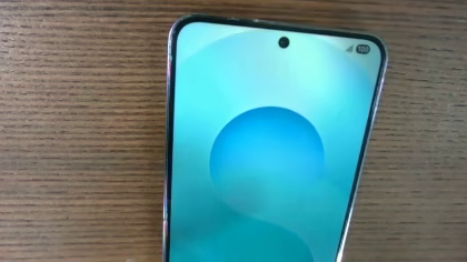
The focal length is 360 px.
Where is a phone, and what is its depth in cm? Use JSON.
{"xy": [274, 83], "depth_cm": 11.8}
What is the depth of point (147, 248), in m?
0.144
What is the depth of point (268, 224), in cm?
13.6
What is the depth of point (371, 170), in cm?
14.5
